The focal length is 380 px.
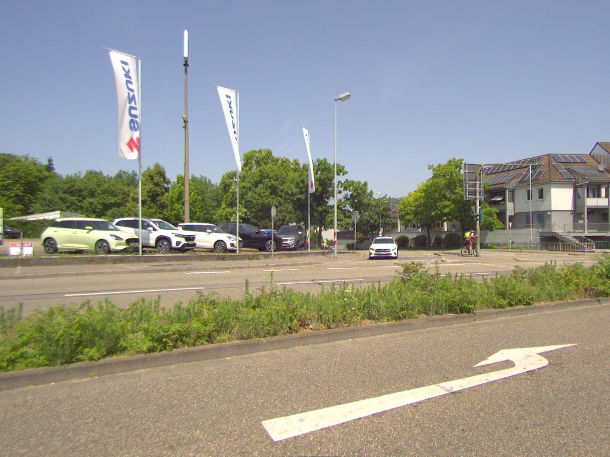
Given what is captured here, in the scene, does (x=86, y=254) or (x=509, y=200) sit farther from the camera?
(x=509, y=200)

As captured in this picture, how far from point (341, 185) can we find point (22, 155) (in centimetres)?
6659

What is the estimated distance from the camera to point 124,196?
66963 mm

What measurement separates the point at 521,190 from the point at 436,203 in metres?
10.4

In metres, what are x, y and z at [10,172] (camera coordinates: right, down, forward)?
(-49.29, -9.00, 65.13)

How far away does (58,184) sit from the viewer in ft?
205

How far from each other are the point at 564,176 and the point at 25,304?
51403 mm

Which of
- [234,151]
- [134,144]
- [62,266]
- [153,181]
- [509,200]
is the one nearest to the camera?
[62,266]

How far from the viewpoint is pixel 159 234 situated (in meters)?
17.3

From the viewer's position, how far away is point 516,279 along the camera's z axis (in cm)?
818

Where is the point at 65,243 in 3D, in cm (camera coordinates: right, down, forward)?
(-985, 61, 1589)

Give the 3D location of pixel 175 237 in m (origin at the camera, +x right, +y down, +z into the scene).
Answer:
(-5.86, 0.38, 17.34)

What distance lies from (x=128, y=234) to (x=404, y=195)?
1914 inches

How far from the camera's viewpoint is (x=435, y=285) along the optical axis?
7783mm

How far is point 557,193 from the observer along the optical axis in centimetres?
4318

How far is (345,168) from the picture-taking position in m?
33.3

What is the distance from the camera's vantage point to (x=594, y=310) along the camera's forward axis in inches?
286

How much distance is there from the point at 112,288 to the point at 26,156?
79.0m

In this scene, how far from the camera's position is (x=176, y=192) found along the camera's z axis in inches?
1659

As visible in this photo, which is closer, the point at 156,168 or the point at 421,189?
the point at 421,189

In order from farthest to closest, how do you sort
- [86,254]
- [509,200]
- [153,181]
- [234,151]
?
[153,181], [509,200], [234,151], [86,254]

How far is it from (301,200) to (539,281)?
23551 mm
